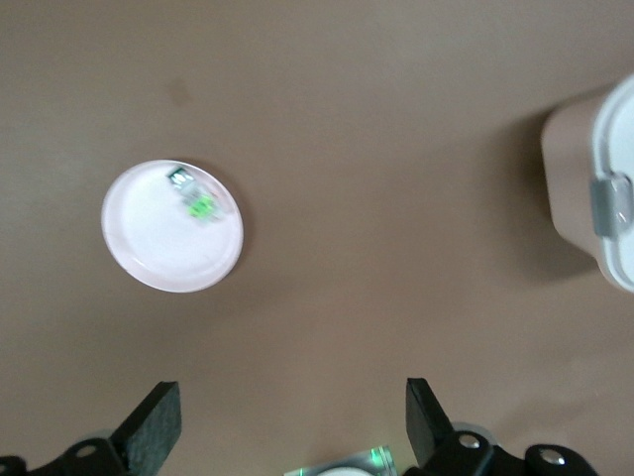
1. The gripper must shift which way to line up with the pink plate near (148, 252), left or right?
Pretty sure it's left.
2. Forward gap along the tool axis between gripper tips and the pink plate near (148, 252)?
The pink plate near (148, 252) is 37.9 cm ahead.
